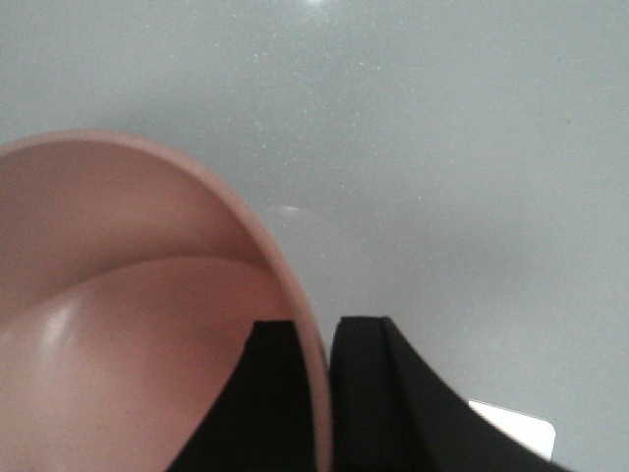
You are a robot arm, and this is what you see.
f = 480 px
[INFO] point (186, 285) vs point (288, 420) nearer: Point (288, 420).
[INFO] point (231, 452) vs point (14, 345) nearer: Point (231, 452).
[INFO] point (290, 317) vs point (312, 62) nearer: Point (290, 317).
[INFO] point (295, 301) z distance from camera: 7.5 in.
[INFO] Euclidean point (290, 317)–point (231, 452): 3.5 in.
